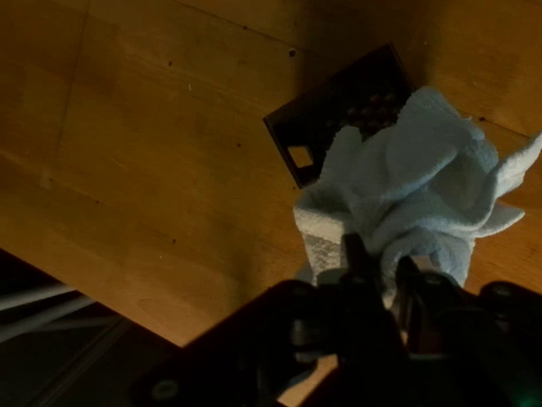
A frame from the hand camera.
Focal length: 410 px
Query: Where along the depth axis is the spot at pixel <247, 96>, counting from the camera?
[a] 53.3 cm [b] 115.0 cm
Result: a
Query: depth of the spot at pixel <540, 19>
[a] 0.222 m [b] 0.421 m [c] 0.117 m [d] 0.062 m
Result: b
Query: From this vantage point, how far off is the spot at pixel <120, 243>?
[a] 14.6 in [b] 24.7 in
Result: b
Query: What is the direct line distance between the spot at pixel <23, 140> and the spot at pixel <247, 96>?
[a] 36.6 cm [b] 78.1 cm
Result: a
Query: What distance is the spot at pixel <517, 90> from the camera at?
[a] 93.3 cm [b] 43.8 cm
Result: b
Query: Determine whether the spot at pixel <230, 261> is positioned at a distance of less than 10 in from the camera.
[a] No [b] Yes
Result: a
